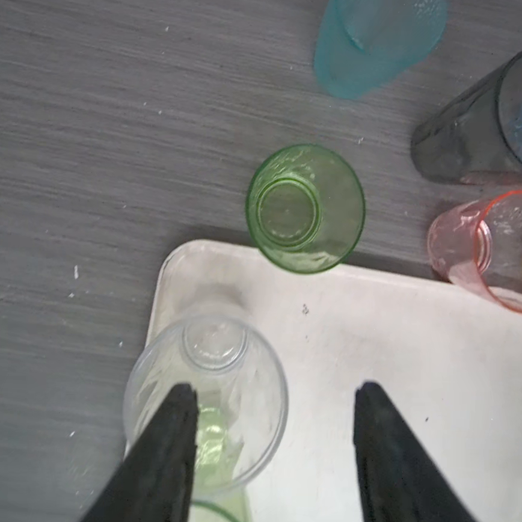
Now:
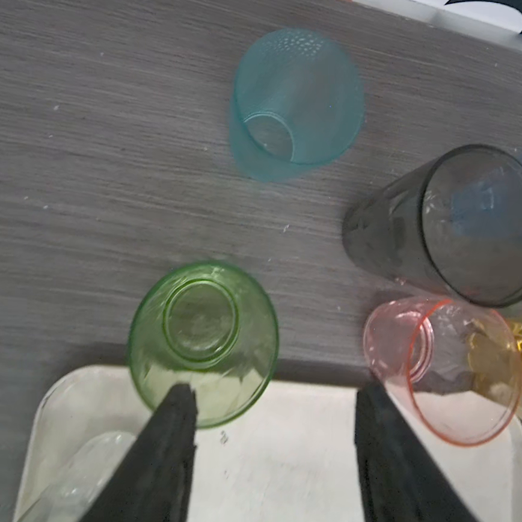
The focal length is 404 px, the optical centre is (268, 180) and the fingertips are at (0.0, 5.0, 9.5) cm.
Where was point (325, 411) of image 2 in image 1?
[391, 296]
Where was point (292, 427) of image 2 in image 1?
[363, 307]
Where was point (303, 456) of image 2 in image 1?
[372, 331]
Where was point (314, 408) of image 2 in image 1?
[382, 293]
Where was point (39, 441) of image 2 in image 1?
[161, 296]
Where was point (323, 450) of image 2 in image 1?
[389, 329]
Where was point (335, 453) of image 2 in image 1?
[399, 332]
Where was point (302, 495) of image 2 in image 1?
[370, 362]
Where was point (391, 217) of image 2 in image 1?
[464, 115]
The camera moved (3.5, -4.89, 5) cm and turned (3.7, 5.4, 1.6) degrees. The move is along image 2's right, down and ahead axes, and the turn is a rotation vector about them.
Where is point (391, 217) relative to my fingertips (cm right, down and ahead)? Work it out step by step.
Same point in image 1: (464, 115)
Lens distortion: small, but non-square pixels can throw off triangulation
Estimated depth ≈ 24.6 cm
Right of the camera ≈ 7.5 cm
Down from the camera ≈ 2.1 cm
Offset = (right, down, depth) - fingertips = (7.5, 2.1, 24.6) - (0.0, 5.0, 9.5) = (7.5, -2.9, 15.1) cm
Would closing now pinch that exact spot? no
